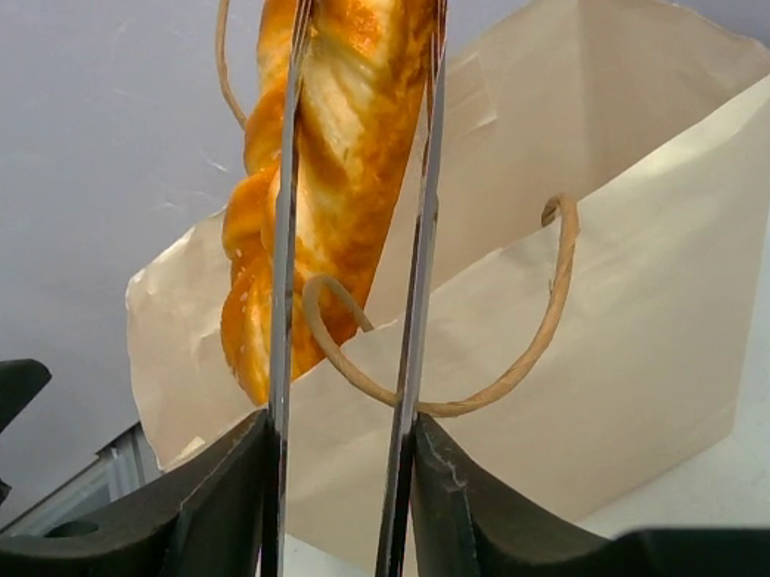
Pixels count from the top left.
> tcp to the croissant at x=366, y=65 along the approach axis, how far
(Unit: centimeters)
9.2 centimeters.
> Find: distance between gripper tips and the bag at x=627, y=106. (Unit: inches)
9.1 inches.
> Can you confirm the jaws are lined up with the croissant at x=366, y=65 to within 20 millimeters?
No.
